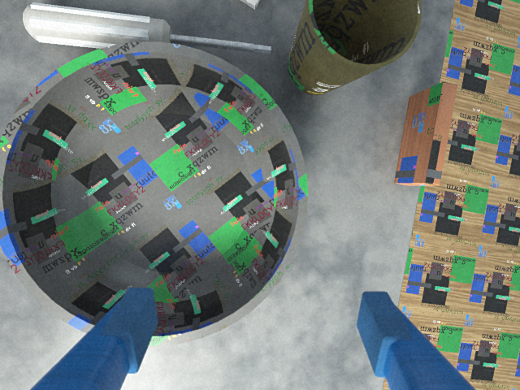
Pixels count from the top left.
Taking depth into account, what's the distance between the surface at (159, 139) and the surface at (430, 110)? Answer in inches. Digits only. 6.3
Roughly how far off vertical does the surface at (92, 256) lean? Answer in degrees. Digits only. 42
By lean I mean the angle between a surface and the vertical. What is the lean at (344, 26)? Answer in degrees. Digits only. 7
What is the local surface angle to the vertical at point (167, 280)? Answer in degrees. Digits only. 49
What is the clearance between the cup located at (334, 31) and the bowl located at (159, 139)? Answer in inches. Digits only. 1.0
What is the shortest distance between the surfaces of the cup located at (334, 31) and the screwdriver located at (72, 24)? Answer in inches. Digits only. 0.4
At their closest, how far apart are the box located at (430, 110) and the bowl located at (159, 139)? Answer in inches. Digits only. 2.9
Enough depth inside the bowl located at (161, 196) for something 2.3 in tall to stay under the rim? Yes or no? no
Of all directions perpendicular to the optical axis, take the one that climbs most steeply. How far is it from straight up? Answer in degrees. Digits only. 81
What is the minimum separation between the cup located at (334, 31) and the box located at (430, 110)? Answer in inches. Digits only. 1.8
